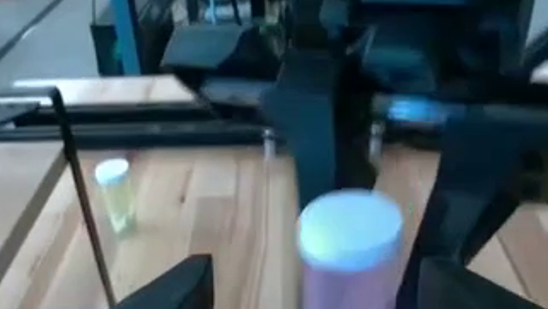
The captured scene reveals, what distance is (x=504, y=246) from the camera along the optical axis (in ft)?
1.42

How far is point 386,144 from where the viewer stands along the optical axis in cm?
57.2

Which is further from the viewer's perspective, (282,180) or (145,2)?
(145,2)

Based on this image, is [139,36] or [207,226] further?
[139,36]

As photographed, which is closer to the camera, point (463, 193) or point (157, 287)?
point (157, 287)

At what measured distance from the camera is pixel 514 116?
167 mm

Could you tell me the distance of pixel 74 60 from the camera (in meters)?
2.80

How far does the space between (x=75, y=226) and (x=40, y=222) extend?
35mm

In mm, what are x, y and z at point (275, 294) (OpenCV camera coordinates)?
(1, 103, 401)

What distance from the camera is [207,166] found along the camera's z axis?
1.807ft

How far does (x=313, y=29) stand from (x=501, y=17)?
5.9 cm

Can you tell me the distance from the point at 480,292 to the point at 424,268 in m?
0.02

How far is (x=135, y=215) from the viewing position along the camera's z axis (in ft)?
1.60

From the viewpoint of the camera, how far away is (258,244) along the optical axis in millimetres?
449

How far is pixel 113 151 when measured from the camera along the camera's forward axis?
1.923ft

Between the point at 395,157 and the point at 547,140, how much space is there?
0.39 meters

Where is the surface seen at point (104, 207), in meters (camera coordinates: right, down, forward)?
(-0.153, 0.048, 0.499)
